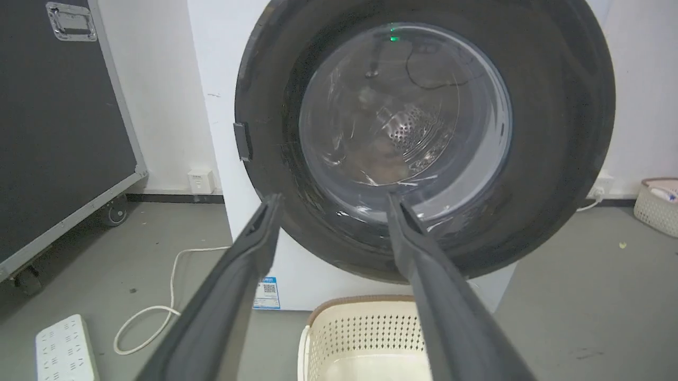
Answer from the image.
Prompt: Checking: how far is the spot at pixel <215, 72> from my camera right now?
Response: 0.394 metres

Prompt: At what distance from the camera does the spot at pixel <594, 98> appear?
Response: 0.290 metres

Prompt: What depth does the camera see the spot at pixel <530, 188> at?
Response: 0.368 metres

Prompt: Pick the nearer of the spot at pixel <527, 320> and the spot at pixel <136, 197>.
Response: The spot at pixel <527, 320>

